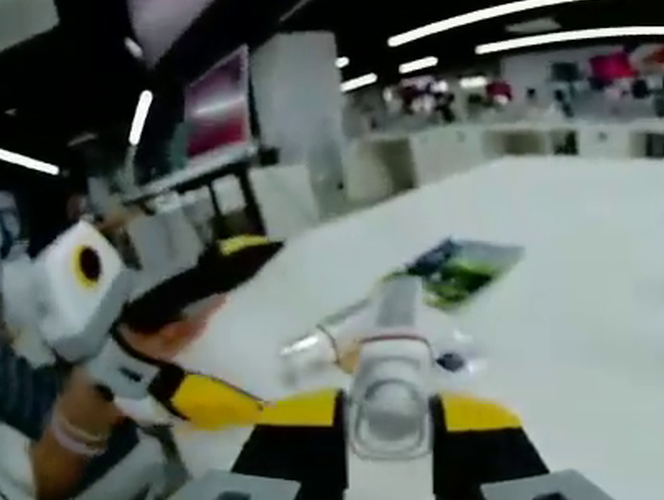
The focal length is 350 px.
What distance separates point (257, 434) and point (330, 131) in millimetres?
4344

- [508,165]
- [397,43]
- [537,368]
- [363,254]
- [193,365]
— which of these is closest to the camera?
[537,368]

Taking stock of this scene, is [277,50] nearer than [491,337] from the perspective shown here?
No

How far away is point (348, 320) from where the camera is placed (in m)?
0.303

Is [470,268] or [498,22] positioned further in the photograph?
[498,22]

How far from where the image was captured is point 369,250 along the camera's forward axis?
0.531m

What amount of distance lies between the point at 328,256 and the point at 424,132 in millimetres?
2676

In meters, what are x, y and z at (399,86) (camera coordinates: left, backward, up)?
(-0.906, -4.596, 2.354)

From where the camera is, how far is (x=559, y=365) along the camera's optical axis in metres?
0.206

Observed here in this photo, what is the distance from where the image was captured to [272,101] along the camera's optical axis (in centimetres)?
396.6

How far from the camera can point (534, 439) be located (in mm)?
160

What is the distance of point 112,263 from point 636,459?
346 millimetres

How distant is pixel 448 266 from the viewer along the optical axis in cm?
40.1

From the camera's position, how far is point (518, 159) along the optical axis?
0.988 m

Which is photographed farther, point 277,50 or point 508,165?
point 277,50

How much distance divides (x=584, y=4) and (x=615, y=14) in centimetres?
45.5

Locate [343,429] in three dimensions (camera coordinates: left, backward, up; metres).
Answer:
(-0.001, -0.084, -0.047)

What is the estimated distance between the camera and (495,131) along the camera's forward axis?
2.442 metres

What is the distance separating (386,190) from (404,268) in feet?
11.227

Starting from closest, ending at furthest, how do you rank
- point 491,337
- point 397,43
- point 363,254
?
1. point 491,337
2. point 363,254
3. point 397,43

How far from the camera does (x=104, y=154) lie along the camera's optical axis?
4.187m

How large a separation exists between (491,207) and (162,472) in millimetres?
622

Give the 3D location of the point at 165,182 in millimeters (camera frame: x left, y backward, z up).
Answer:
(334, -632, 129)
